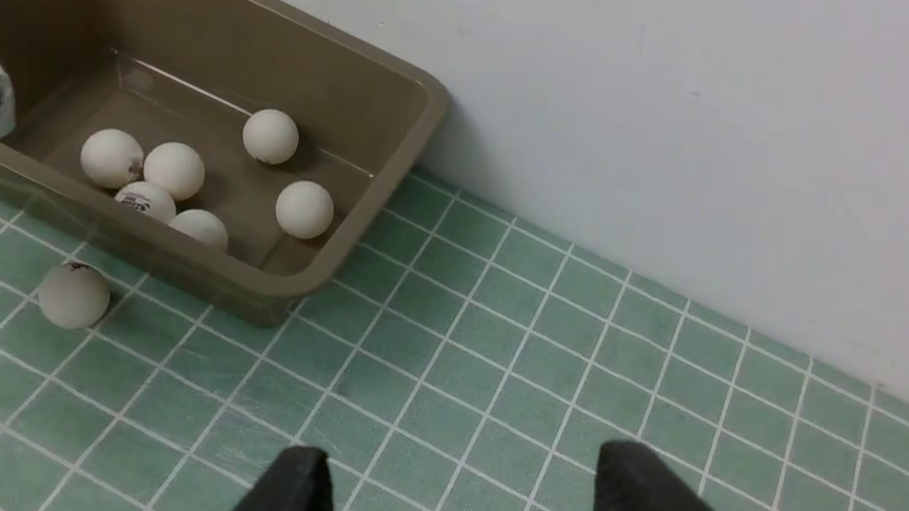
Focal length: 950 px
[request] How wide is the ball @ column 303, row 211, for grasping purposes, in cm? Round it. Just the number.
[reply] 4
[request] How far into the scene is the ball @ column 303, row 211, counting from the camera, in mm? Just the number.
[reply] 635
